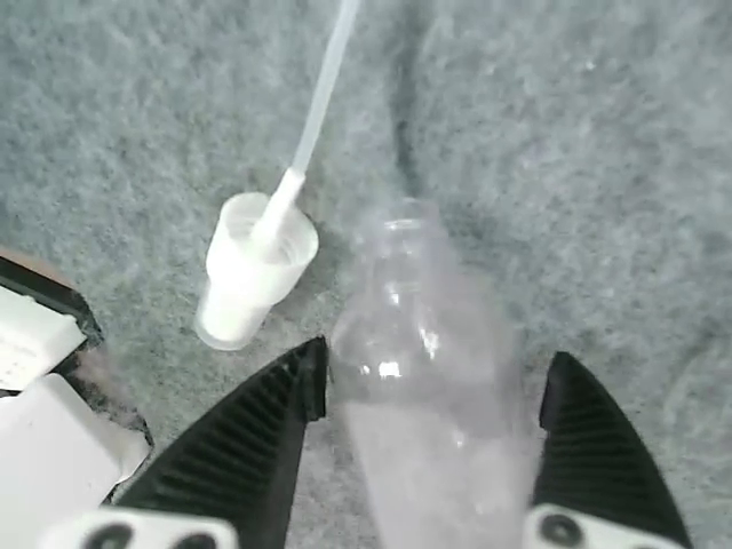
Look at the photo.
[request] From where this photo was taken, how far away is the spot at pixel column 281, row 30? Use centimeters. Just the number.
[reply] 10.8
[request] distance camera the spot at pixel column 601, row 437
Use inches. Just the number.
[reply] 3.7
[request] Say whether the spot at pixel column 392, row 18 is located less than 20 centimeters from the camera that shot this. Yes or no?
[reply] Yes
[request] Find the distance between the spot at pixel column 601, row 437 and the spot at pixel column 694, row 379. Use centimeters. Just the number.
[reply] 4.6
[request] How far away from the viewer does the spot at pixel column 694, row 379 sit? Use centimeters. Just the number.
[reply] 12.4
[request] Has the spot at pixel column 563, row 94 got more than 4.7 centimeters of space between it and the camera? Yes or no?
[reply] Yes
